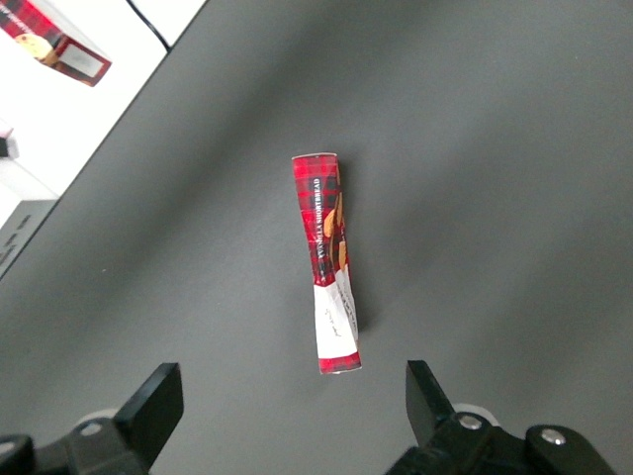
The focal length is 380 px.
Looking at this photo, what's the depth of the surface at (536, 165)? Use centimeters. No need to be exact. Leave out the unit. 44
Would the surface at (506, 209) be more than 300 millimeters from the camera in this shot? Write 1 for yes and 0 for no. 1
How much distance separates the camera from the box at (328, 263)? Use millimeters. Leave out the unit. 357
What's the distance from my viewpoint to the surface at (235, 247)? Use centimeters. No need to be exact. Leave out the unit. 46
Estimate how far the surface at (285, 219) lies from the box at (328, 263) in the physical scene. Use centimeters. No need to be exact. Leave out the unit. 12
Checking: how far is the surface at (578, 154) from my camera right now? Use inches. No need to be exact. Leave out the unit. 17
